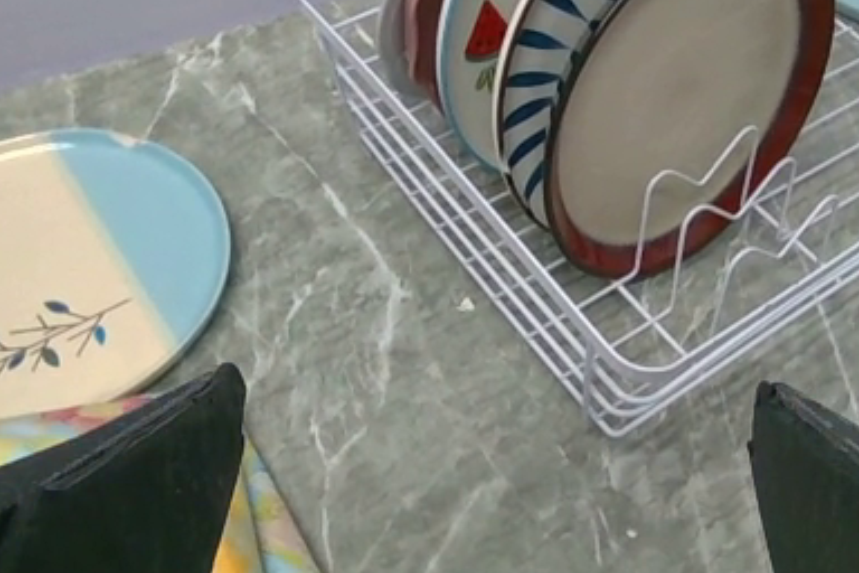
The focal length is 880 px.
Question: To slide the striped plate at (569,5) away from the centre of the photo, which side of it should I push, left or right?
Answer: left

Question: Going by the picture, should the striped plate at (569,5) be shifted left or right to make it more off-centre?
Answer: right

